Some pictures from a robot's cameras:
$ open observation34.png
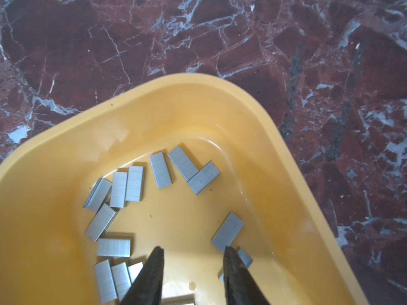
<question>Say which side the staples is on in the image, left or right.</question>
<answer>left</answer>
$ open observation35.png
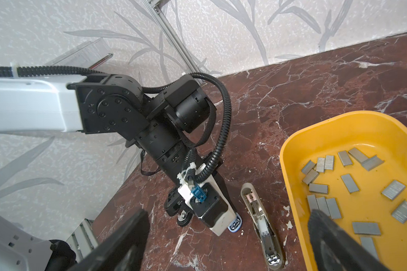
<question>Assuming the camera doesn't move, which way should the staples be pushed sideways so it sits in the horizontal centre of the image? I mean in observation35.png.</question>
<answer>left</answer>
